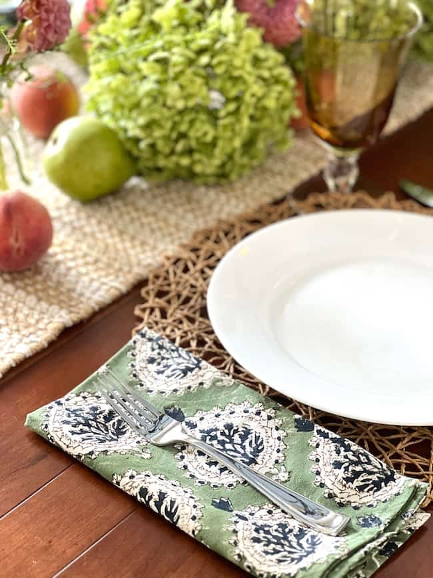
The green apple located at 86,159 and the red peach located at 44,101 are 127 millimeters apart.
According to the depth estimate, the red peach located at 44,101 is 1132 millimeters from the camera.
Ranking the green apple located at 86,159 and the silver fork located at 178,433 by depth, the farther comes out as the green apple.
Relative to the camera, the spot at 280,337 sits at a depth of 872 millimeters.
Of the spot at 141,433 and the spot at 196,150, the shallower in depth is the spot at 141,433.
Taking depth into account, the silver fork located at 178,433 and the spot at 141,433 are 26 millimeters apart.
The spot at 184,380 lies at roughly 842 millimeters from the camera.
